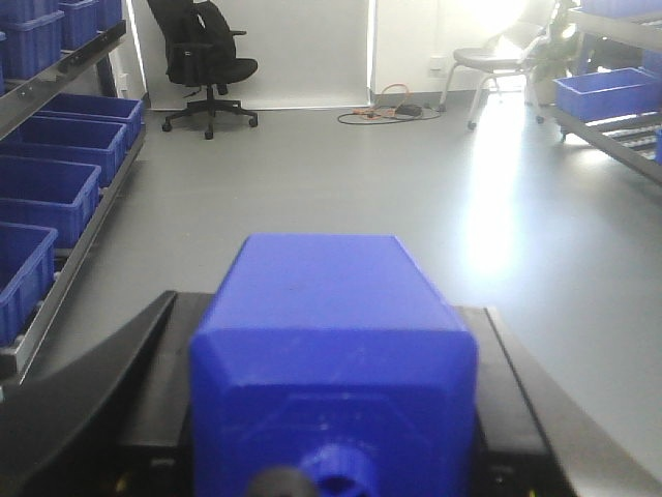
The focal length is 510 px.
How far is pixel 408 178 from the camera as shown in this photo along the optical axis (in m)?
2.70

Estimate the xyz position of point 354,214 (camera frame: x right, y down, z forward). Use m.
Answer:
(0.162, -0.047, 2.351)

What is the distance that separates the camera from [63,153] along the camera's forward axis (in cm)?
204.6

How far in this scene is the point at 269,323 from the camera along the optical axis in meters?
0.08

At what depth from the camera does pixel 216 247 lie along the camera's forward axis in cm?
211.7

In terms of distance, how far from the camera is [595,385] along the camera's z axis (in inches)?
56.74

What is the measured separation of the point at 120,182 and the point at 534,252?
1.79 meters

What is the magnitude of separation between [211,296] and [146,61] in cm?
404.8

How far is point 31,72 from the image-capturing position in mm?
1494

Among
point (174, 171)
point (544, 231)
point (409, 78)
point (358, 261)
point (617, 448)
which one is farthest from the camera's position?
point (409, 78)

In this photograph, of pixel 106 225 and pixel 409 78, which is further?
pixel 409 78

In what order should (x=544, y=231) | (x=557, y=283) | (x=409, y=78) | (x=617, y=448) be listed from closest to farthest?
(x=617, y=448), (x=557, y=283), (x=544, y=231), (x=409, y=78)

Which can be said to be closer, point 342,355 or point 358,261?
point 342,355

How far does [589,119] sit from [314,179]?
1.51 meters

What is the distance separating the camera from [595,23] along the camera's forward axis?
2.64 m

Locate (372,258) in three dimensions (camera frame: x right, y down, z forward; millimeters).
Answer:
(11, 7, 103)

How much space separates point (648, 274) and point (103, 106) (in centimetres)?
254.7

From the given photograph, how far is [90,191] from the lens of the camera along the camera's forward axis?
1.82 metres

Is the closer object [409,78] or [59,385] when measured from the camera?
[59,385]

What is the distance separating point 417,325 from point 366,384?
12 mm

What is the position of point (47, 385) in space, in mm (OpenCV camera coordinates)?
(-41, 24, 77)

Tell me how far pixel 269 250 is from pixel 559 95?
3261 millimetres

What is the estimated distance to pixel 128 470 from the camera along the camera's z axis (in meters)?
0.07
